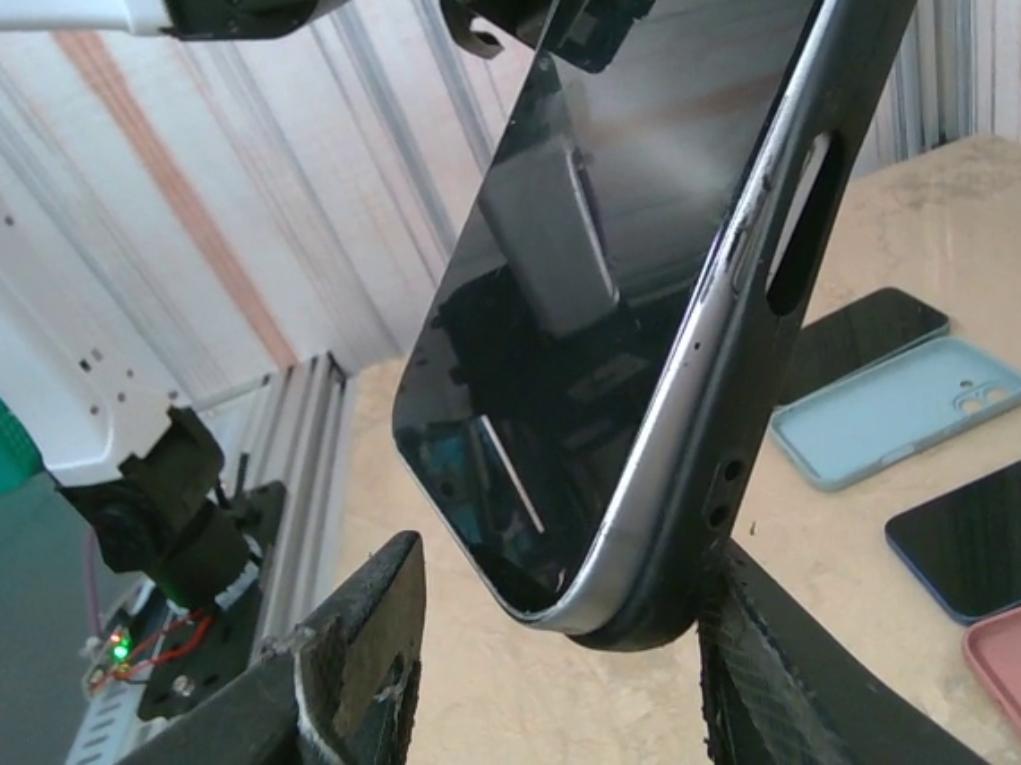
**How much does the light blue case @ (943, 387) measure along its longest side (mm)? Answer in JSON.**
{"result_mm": 154}

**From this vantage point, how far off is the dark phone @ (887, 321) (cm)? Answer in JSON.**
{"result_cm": 52.4}

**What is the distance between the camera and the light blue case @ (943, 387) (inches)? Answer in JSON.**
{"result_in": 18.1}

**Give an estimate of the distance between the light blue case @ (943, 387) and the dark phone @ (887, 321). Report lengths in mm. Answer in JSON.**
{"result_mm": 78}

